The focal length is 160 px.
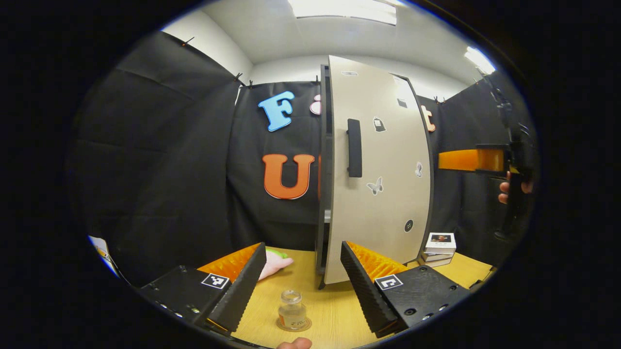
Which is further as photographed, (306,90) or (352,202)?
(306,90)

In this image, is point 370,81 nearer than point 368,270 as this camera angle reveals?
No

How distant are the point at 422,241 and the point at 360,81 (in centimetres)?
64.5

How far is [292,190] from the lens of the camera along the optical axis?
0.92 m

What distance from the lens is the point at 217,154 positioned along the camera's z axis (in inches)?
33.56

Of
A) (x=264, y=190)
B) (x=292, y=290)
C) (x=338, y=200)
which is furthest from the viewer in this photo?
(x=264, y=190)

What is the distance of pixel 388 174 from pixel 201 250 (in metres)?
1.07

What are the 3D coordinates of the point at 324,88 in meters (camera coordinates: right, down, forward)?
(0.057, -0.344, 0.467)

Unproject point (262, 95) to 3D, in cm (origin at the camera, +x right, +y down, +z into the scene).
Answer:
(-37.2, -72.9, 106.6)

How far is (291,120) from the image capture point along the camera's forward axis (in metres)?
1.03

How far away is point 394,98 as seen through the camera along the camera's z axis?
1.302ft

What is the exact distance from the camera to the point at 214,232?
78.6cm

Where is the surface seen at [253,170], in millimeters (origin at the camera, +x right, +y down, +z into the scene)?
(-361, -30, 961)

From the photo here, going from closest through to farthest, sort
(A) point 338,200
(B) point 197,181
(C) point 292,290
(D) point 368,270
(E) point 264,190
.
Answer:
1. (D) point 368,270
2. (A) point 338,200
3. (C) point 292,290
4. (B) point 197,181
5. (E) point 264,190

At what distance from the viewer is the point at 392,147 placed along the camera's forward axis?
37.1 cm

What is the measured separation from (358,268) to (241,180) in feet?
3.20

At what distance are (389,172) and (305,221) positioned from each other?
650mm

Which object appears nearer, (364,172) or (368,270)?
(368,270)

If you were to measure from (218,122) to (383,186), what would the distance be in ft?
3.31

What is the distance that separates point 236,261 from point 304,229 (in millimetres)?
840

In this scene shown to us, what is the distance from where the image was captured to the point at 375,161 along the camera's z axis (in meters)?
0.35

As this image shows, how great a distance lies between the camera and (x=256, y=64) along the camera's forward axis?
172.0cm

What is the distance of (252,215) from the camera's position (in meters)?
0.93
